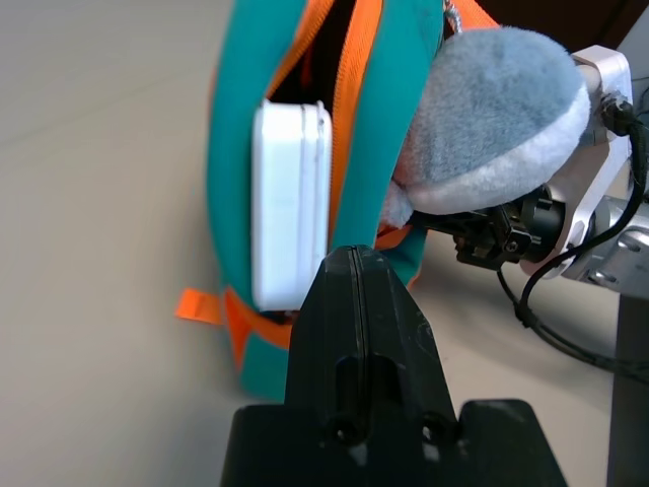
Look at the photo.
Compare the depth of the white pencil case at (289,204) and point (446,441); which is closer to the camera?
point (446,441)
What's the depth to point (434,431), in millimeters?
63 mm
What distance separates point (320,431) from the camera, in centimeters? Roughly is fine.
6 cm
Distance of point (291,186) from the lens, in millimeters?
152 mm
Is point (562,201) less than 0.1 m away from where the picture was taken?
nope
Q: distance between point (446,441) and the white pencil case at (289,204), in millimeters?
109 mm
